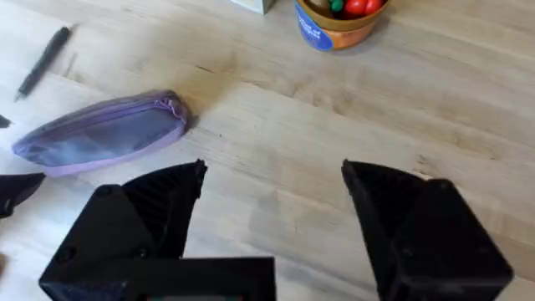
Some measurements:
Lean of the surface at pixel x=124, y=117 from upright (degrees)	40
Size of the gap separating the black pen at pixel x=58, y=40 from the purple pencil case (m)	0.128
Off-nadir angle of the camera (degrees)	12
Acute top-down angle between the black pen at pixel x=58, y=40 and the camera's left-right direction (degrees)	61
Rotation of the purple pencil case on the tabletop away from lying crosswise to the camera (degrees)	23
